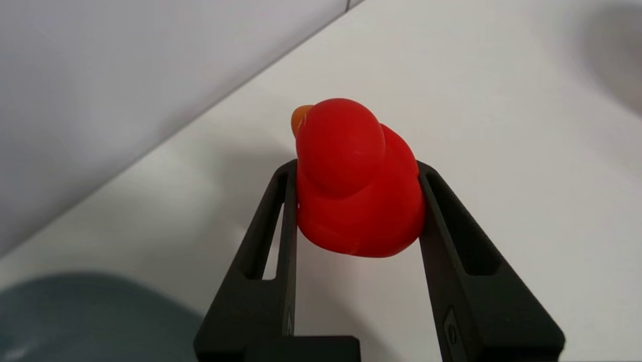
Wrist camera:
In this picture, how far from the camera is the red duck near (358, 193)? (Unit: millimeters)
98
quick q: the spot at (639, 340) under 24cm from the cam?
Yes
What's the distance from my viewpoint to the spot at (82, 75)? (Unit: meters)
0.125
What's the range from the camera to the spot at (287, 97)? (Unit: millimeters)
199
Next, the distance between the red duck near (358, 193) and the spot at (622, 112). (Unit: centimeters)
22.0
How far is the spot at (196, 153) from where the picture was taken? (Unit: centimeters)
17.5
